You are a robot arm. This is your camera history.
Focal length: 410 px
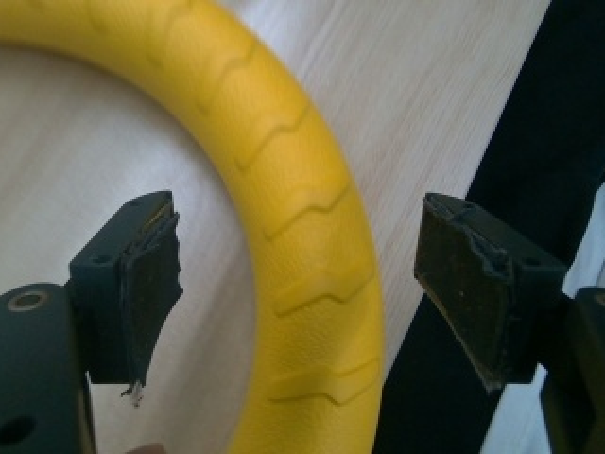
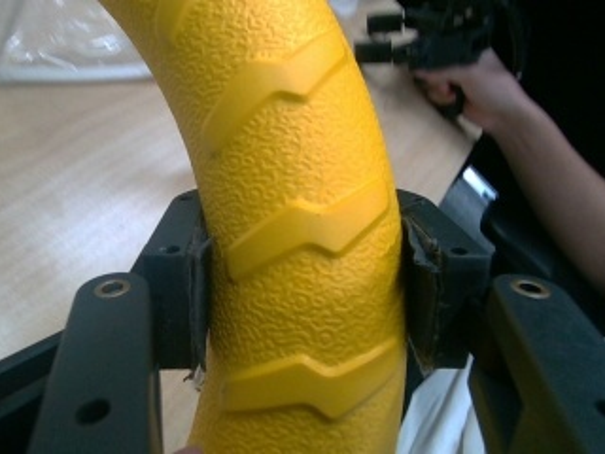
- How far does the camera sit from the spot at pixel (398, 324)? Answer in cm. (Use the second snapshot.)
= 8.8
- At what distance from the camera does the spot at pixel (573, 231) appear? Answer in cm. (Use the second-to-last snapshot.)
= 23.8
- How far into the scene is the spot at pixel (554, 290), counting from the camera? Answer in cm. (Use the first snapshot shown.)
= 7.6
